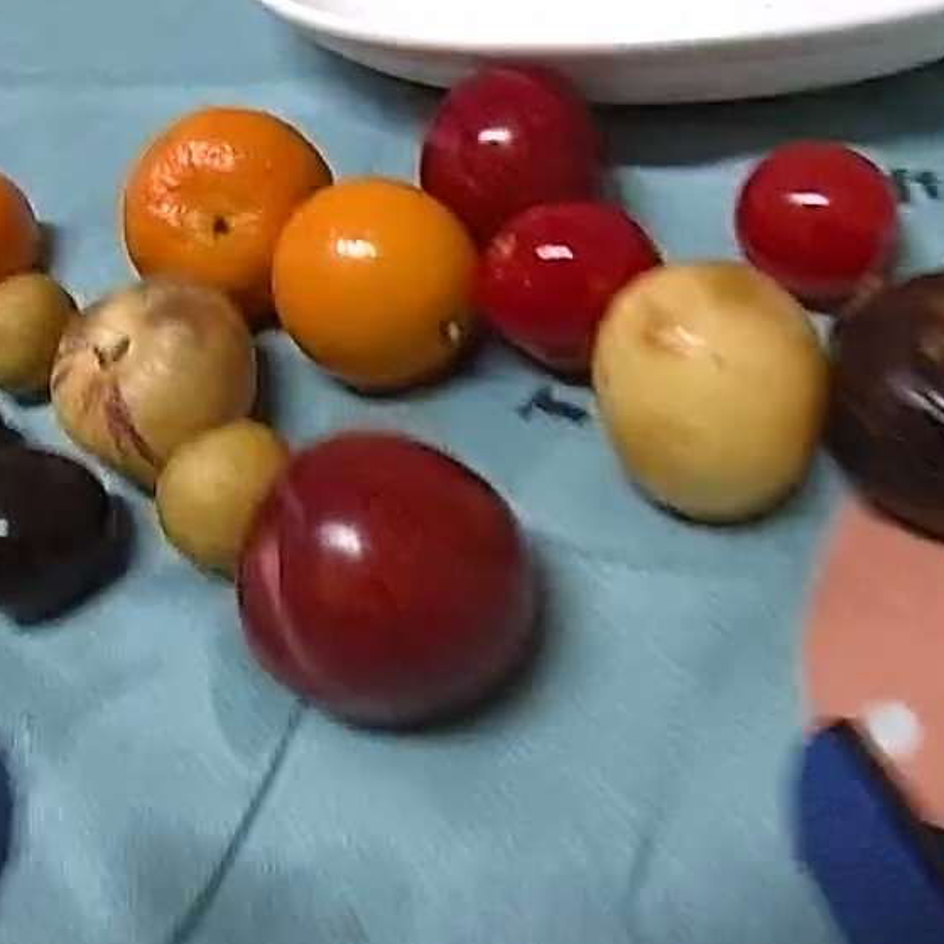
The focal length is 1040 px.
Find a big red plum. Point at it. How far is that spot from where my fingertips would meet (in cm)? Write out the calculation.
Where the fingertips would meet: at (419, 736), depth ≈ 12.9 cm
Big red plum: at (387, 578), depth ≈ 13.0 cm
Forward = object depth - fingertip depth = 13.0 - 12.9 = 0.1 cm
Right of the fingertips ≈ -0.4 cm
Down from the fingertips ≈ -2.0 cm
Distance = √(forward² + right² + down²) = √(0.1² + (-0.4)² + (-2.0)²) = 2.0 cm
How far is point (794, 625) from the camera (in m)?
0.14
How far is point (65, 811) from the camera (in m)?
0.15
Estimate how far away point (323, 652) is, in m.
0.13
